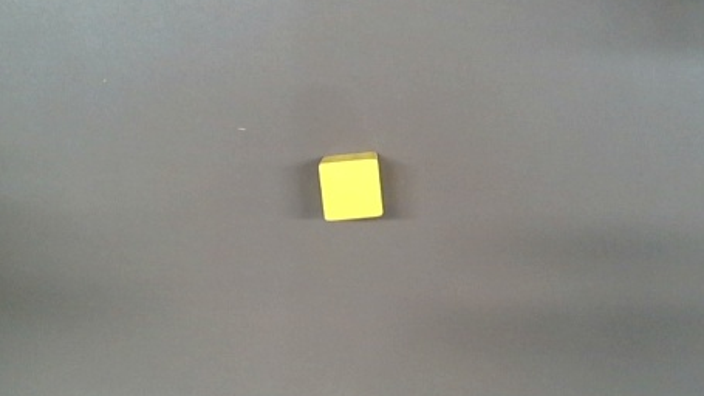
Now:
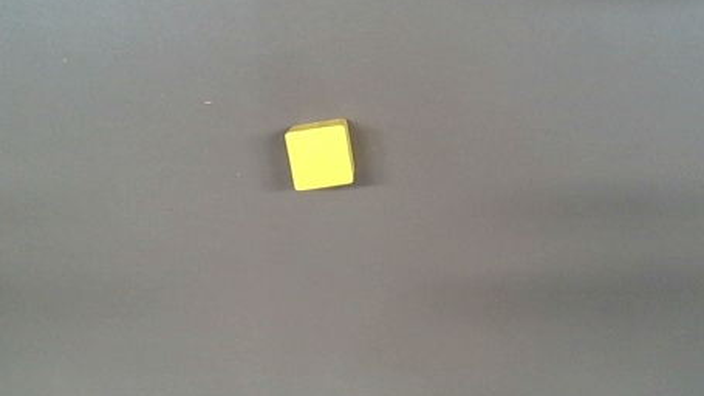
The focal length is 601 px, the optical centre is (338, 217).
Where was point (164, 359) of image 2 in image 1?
[180, 379]
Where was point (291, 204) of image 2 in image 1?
[319, 233]
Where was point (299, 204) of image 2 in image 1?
[326, 234]
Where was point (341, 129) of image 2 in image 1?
[373, 162]
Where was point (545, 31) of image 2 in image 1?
[574, 79]
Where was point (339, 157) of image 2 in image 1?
[370, 189]
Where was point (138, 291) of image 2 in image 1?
[159, 310]
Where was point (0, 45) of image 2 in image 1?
[43, 62]
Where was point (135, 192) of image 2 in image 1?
[163, 212]
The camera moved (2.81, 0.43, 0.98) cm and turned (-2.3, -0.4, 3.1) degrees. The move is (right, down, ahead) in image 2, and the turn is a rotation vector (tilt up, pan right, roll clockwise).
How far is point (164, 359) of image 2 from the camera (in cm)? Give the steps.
Match in image 1: (180, 379)
Lens distortion: small
Without the rotation = (180, 379) rotated by (2.3, 0.4, -3.1) degrees = (194, 361)
Parallax in x = 194 - 164 = 30 px
Pixels from centre = 194 - 338 = -144 px
Depth = (focal length * move right - pixels from centre * move ahead) / parallax = (601 * 2.81 - (-144) * 0.98) / 30 = (1688.81 - (-141.12)) / 30 = 1829.93 / 30 = 61.0 cm
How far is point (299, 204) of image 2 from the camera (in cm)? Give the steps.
Match in image 1: (326, 234)
Lens distortion: small
Without the rotation = (326, 234) rotated by (2.3, 0.4, -3.1) degrees = (330, 210)
Parallax in x = 330 - 299 = 31 px
Pixels from centre = 330 - 338 = -8 px
Depth = (focal length * move right - pixels from centre * move ahead) / parallax = (601 * 2.81 - (-8) * 0.98) / 31 = (1688.81 - (-7.84)) / 31 = 1696.65 / 31 = 54.7 cm
